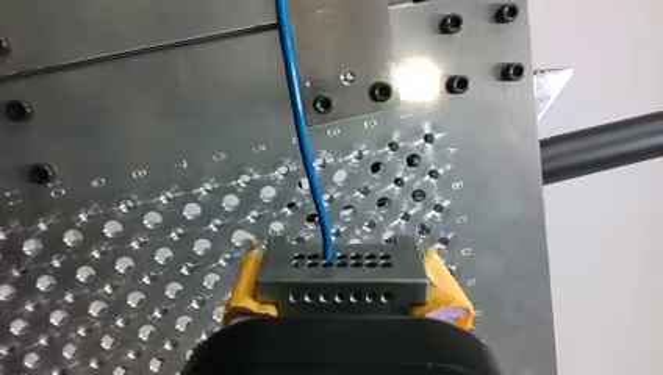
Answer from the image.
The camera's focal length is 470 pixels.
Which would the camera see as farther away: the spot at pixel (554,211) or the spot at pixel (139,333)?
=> The spot at pixel (554,211).
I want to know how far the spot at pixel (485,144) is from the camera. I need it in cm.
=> 25.9 centimeters.
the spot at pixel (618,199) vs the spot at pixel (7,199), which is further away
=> The spot at pixel (618,199).
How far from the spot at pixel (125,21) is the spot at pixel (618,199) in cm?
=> 31.3 centimeters.
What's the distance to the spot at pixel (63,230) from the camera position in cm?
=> 23.7 centimeters.
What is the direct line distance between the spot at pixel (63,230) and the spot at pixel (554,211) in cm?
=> 29.0 centimeters.
